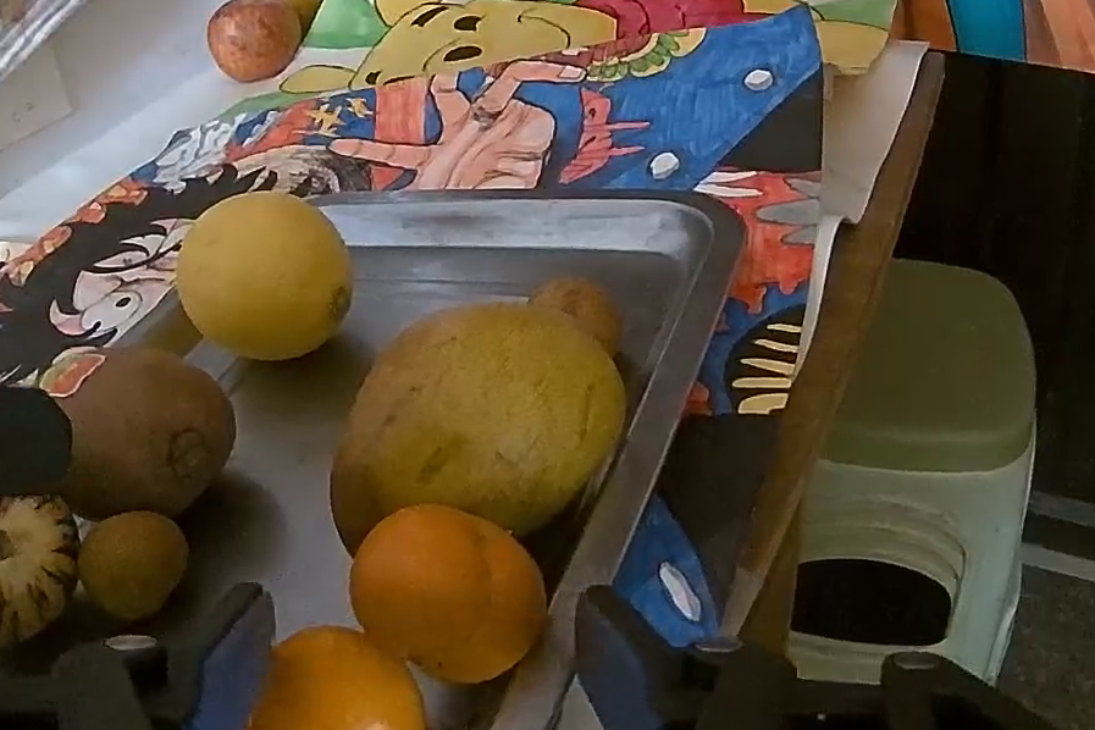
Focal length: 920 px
Prompt: If this photo were rotated 180 degrees, which would then sit nearer the top edge, the red apple or the yellow lemon?
Response: the yellow lemon

Prompt: If the camera wanted to lean toward the yellow lemon, which way would it lean, left or right?
Response: left

Prompt: If this photo were flipped upside down, would the red apple appear above the yellow lemon?
Response: no

Prompt: If this photo were printed as a transparency, would the red apple appear on the left or right when viewed face-up?
Response: left

Prompt: In a depth map from this camera where larger values mean farther, would the large tan fruit at pixel (476,419) have a larger value than the yellow lemon?
Response: no

Prompt: If the wrist camera were aimed at the large tan fruit at pixel (476,419), which way should it pan to aim at the red apple, left or right?
Response: left

